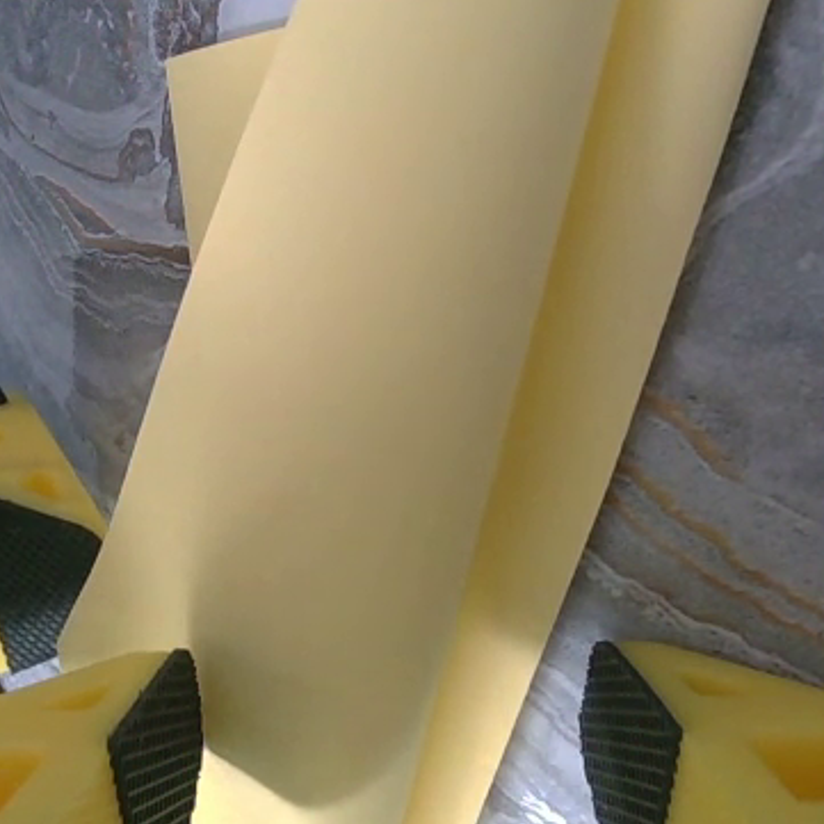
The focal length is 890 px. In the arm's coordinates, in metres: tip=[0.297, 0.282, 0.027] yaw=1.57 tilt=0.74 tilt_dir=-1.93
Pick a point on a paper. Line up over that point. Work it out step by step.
Paper: at (441, 259)
Spot straight below the gripper: (403, 683)
Offset right in the picture ≈ 0.006 m
Offset up in the picture ≈ 0.045 m
Picture right, in the arm's axes = (cos(yaw), sin(yaw)) = (cos(1.57), sin(1.57)) = (0.001, 1.000)
Picture up, in the arm's axes = (-sin(yaw), cos(yaw)) = (-1.000, 0.001)
Move = offset right * picture right + offset up * picture up = 0.006 * (0.001, 1.000) + 0.045 * (-1.000, 0.001) = (-0.045, 0.006) m
New position = tip + move = (0.297, 0.282) + (-0.045, 0.006) = (0.252, 0.288) m
Distance to move = sqrt((-0.045)^2 + 0.006^2) = 0.045 m
Lined up before the move (within 0.02 m)? 0.045 >= 0.02, so no
